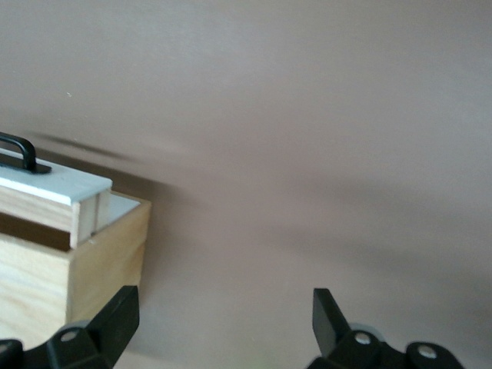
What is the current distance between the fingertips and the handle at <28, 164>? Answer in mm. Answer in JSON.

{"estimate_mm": 328}

